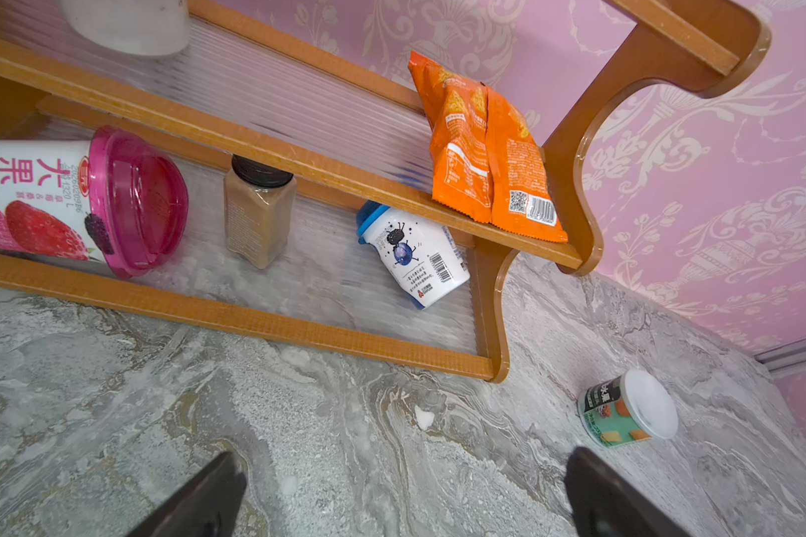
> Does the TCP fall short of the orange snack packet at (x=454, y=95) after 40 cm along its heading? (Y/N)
N
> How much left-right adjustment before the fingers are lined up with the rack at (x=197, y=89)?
13.2 cm to the left
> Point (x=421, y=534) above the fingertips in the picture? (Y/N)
N
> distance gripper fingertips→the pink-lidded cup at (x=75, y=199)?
26.1 cm
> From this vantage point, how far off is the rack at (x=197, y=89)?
21.4 cm
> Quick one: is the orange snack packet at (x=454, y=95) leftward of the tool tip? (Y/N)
N
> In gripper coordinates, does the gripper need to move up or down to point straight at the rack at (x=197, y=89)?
up
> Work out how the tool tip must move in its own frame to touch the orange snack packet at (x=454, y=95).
3.5 cm to the right, 8.7 cm up and 20.9 cm forward
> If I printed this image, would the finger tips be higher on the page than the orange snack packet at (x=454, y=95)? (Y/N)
N
